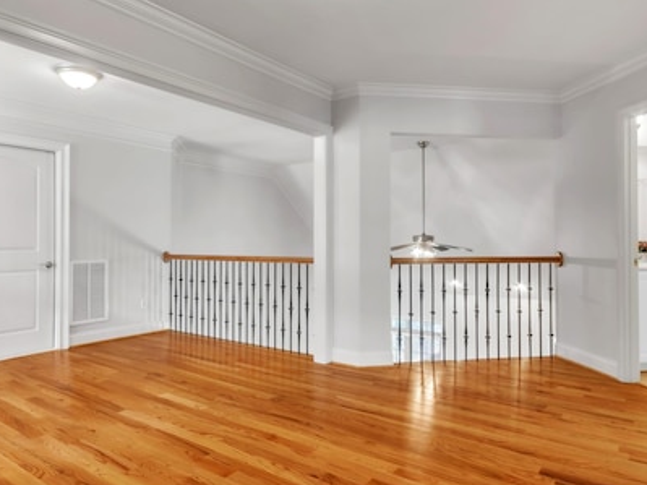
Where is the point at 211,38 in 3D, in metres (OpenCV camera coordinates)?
(-0.71, -1.30, 2.92)

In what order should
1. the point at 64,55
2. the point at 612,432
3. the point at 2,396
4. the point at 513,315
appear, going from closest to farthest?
the point at 64,55 < the point at 612,432 < the point at 2,396 < the point at 513,315

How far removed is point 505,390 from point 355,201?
1.83m

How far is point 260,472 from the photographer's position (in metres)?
2.18

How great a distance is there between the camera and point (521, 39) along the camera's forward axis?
307 cm

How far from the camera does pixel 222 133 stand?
17.9 ft

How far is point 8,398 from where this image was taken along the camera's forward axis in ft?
10.4

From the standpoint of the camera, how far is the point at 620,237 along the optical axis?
3.56 metres

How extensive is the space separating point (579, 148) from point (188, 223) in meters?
4.59

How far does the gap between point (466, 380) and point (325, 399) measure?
1.16m

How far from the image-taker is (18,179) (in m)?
4.24

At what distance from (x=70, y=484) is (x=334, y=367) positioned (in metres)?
2.26

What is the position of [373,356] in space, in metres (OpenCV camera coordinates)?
(0.42, 0.95, 4.02)

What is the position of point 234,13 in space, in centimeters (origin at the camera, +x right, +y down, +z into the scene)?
(-52, -133, 267)

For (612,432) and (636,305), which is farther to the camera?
(636,305)

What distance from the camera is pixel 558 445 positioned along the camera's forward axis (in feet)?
8.22

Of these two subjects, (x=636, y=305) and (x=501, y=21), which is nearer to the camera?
(x=501, y=21)

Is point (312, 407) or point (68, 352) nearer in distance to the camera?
point (312, 407)

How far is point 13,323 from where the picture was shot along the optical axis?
4.27 meters

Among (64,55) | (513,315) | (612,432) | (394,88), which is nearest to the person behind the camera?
(64,55)

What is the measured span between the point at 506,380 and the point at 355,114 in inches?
96.4

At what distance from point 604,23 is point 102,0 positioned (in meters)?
2.88

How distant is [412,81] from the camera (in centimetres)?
391
